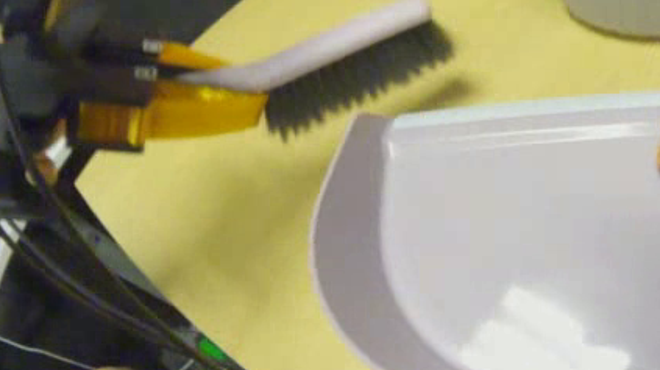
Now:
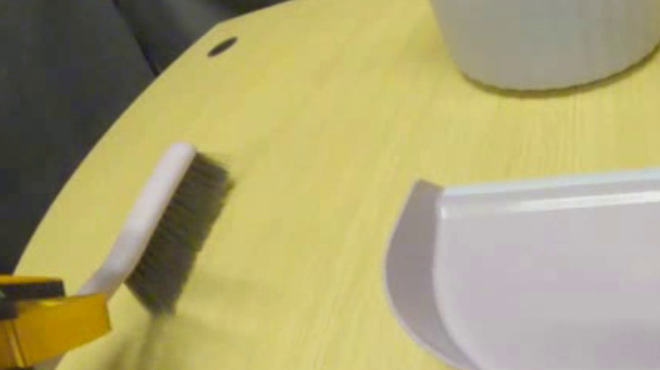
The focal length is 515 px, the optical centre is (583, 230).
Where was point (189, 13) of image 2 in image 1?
out of view
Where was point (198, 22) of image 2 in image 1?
out of view
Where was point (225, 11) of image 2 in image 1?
out of view
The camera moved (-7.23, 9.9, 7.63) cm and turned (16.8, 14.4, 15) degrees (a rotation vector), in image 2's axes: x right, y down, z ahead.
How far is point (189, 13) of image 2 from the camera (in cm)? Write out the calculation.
In image 1: out of view, so can't triangulate
Depth by eye ≈ 62.0 cm
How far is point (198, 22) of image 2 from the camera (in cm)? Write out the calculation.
In image 1: out of view, so can't triangulate
Depth by eye ≈ 63.7 cm
